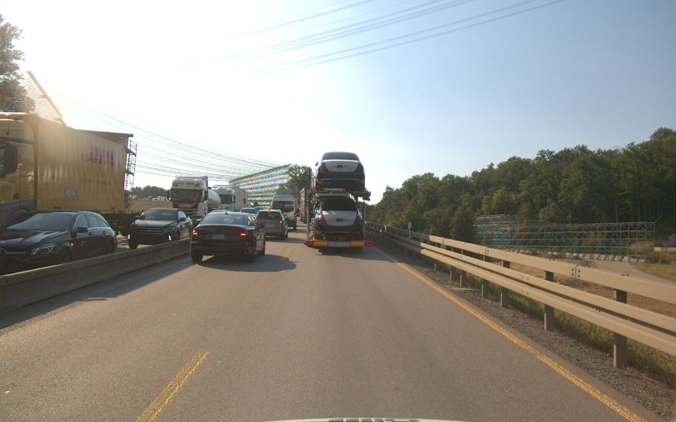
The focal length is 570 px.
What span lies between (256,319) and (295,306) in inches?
44.8

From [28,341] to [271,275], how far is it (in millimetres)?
7278

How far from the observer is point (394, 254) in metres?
21.6

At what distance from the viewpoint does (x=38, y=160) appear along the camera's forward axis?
54.1 feet

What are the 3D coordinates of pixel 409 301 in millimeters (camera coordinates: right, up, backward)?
(1159, -1575, -9954)

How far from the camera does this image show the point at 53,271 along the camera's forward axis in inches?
383

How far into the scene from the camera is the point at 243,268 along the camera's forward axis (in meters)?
15.4

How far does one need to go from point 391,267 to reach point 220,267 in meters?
4.74

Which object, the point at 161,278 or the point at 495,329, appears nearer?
the point at 495,329

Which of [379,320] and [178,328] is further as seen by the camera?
[379,320]

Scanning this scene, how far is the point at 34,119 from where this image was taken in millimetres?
16505

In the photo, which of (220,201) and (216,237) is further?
(220,201)

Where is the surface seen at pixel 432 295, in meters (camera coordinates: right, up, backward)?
(1.67, -1.58, -10.68)

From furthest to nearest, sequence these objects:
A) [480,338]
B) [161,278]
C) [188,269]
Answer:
[188,269], [161,278], [480,338]

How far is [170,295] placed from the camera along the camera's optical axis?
10175 mm

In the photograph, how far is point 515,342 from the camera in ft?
22.9

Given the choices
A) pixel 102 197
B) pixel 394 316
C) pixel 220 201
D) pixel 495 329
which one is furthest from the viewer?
pixel 220 201

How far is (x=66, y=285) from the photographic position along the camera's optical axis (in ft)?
33.7

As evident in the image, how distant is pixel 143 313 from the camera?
840 cm

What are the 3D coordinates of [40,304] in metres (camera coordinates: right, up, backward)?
(-4.87, -1.48, -9.14)

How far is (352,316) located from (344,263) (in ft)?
28.5

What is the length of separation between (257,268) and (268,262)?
5.94ft

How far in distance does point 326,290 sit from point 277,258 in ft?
24.9
